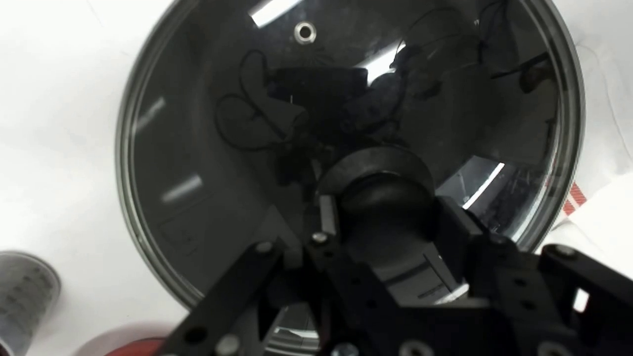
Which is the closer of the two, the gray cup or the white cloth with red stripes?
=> gray cup
